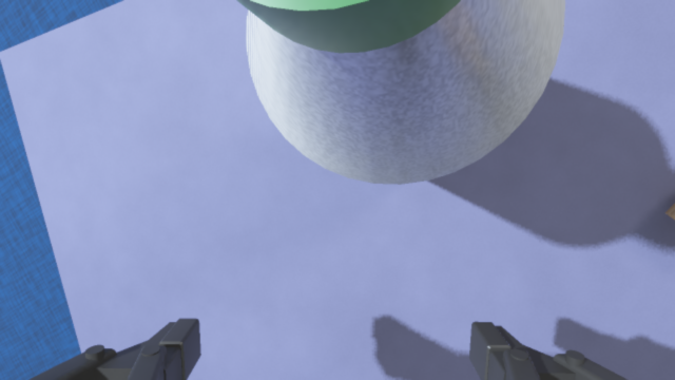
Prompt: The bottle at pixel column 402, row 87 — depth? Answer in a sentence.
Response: The bottle at pixel column 402, row 87 is at a depth of 2.1 inches.

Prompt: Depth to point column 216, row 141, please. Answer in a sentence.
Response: Point column 216, row 141 sits 9.0 inches from the camera.

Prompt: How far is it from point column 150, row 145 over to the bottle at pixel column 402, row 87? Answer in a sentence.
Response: The distance of point column 150, row 145 from the bottle at pixel column 402, row 87 is about 8.7 inches.

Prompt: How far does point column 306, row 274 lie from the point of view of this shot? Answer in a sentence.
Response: Relative to the camera, point column 306, row 274 sits at a depth of 8.8 inches.

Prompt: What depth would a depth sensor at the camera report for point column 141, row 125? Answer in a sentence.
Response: The camera's distance to point column 141, row 125 comes out to 9.4 inches.

